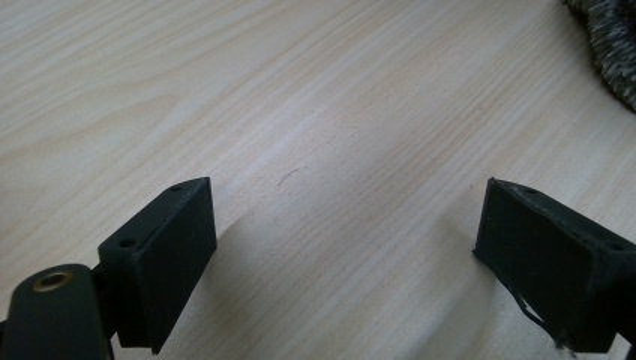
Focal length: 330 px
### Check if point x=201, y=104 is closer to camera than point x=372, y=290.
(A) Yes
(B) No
(B)

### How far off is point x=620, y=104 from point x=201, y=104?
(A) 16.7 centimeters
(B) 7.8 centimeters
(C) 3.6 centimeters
(A)

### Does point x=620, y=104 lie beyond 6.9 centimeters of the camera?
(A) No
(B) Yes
(B)

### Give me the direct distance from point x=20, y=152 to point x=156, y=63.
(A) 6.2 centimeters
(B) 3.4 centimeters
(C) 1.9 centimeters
(A)

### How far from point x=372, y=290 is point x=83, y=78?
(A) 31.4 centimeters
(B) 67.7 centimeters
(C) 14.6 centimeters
(C)

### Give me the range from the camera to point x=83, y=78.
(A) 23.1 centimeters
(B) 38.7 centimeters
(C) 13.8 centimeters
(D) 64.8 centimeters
(C)

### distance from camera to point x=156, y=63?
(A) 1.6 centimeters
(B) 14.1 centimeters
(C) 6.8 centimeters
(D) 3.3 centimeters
(B)

